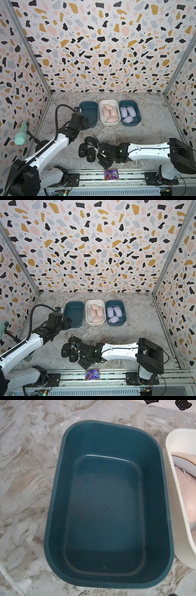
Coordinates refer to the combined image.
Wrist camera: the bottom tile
Q1. Is the breadth of the empty teal bin near column 55, row 510 smaller than 12 centimetres? (yes/no)
A1. no

Q2. What's the biggest dimension of the empty teal bin near column 55, row 510? No need to be exact.
A2. I'd guess 24 centimetres.

